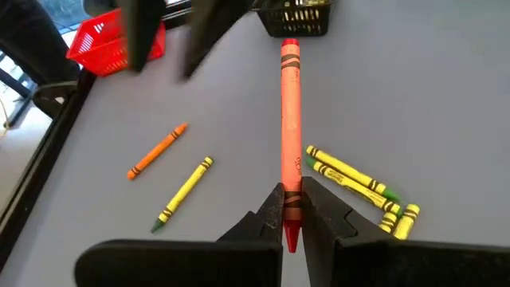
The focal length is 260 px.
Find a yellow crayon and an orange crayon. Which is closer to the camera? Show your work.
Yellow crayon: at (346, 182), depth ~ 22.2 cm
Orange crayon: at (291, 83), depth ~ 10.7 cm
Compare the depths: 10.7 < 22.2
Answer: orange crayon
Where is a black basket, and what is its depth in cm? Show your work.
Position in the image: (292, 18)
Edge pixels: (260, 18), (329, 18)
Apparent size = 329 - 260 = 69 px
Real size ~ 9.7 cm
Distance from the camera = focal length * real size / apparent size = 260 * 9.7 / 69 = 36.6 cm
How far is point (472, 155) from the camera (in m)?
0.215
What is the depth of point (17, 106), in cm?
226.5
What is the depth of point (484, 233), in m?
0.180
